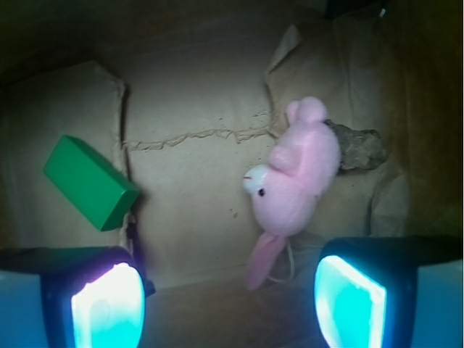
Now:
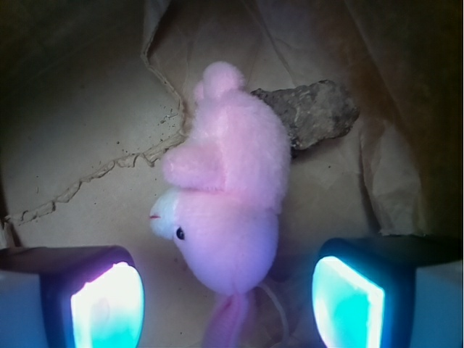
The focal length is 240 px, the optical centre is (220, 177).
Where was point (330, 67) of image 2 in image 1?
[380, 122]
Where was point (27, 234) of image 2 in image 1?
[136, 158]
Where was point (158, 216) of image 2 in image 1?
[251, 178]
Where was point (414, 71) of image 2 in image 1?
[428, 148]
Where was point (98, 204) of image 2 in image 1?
[194, 155]
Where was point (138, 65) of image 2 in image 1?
[251, 69]
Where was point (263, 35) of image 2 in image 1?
[344, 83]
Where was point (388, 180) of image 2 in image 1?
[387, 207]
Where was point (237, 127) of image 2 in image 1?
[316, 145]
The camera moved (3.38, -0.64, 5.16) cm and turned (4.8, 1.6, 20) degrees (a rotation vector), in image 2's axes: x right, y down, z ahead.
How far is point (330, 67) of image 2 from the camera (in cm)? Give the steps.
Same point in image 1: (380, 122)
Lens distortion: too large to triangulate
Depth by eye ≈ 10.1 cm
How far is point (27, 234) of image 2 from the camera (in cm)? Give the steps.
Same point in image 1: (136, 158)
Lens distortion: too large to triangulate
Depth by eye ≈ 10.9 cm
